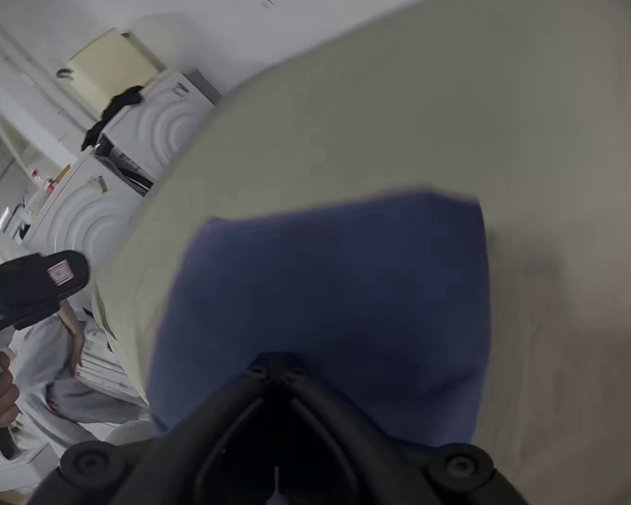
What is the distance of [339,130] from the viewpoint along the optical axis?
11.63 inches

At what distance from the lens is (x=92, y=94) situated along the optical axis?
3.083 feet

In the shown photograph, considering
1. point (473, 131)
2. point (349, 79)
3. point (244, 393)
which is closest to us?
point (244, 393)

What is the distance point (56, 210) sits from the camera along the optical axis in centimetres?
69.8

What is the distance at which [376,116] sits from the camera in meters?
0.270

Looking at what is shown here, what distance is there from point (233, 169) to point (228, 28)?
3.468ft

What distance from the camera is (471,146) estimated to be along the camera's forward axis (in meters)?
0.174

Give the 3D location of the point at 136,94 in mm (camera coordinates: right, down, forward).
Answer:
(-810, -734, 901)

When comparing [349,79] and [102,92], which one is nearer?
[349,79]

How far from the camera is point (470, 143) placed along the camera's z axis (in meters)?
0.176

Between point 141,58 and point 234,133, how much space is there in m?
1.253

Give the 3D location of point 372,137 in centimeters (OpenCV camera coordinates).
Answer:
(6.0, -11.3, 25.0)

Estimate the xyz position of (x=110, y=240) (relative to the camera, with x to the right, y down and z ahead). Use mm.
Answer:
(-845, -42, 892)

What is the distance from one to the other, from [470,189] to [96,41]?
180.8 cm

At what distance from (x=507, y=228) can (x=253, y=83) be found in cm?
107.9

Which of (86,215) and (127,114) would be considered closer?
(86,215)

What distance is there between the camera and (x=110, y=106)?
896 millimetres

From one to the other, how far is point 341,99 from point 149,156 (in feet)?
3.426

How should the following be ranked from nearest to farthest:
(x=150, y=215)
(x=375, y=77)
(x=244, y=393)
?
1. (x=244, y=393)
2. (x=375, y=77)
3. (x=150, y=215)

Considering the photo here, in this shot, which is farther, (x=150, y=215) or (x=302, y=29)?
(x=302, y=29)

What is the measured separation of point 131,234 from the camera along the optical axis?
0.683m

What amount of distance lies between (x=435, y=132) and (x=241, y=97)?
87.1cm

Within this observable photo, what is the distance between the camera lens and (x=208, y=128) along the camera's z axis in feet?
2.750
